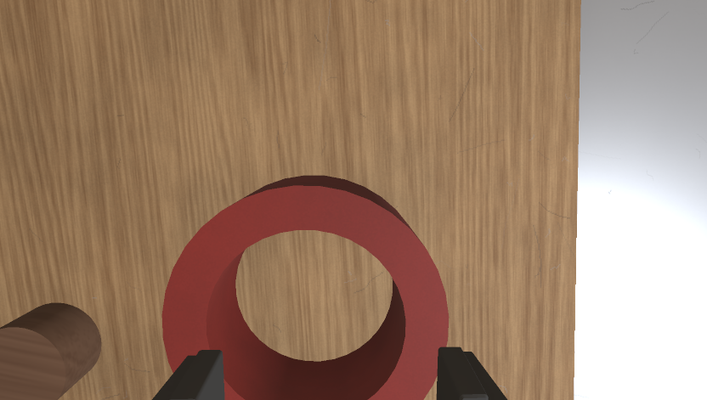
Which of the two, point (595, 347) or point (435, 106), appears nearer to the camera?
point (435, 106)

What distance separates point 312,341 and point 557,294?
0.402 ft

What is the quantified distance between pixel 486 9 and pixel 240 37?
0.366 ft

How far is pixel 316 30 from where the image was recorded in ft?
0.68

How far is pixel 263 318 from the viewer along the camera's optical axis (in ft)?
0.74

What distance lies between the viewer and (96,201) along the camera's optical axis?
8.48 inches

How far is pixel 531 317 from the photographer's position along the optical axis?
227 millimetres

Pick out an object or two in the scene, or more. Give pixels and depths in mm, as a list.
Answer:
- cylinder [43,354]: 194 mm

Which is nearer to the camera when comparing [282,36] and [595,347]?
[282,36]

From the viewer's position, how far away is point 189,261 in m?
0.17

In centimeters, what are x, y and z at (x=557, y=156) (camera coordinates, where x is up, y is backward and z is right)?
(2.0, -21.7, 9.6)

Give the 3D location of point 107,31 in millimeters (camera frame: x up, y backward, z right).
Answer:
(75, -205, -110)

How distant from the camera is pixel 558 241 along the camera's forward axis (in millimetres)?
222

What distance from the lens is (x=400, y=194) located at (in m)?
0.22

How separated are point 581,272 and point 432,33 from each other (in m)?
0.14

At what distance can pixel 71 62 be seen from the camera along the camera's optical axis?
0.679ft

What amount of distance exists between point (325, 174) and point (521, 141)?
9.3cm
